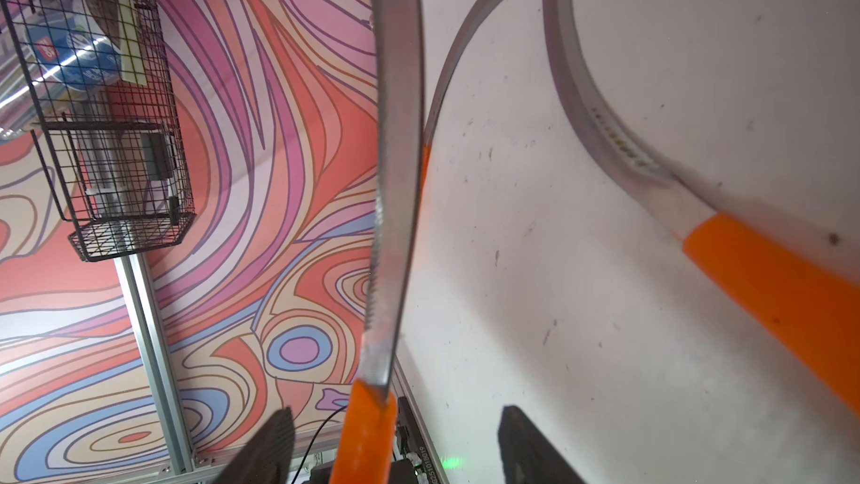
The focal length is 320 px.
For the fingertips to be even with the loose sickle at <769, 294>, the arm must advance 0.007 m.
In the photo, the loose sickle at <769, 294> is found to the right of the gripper.
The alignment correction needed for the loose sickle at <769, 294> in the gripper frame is 0.096 m to the right and 0.040 m up.
